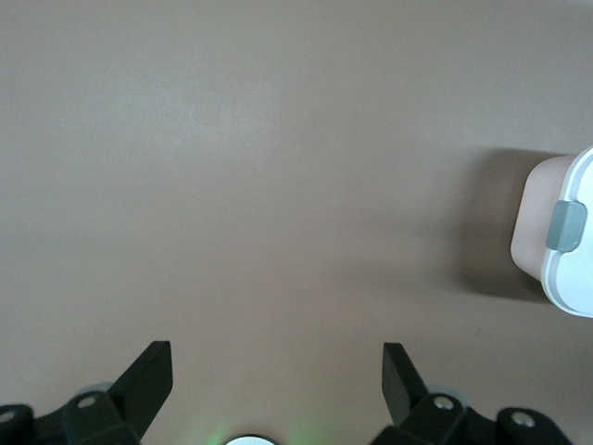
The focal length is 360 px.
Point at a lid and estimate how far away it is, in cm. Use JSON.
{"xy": [567, 269], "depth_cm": 47.1}
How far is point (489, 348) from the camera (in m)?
0.656
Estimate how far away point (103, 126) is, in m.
0.610
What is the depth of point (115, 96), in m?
0.601
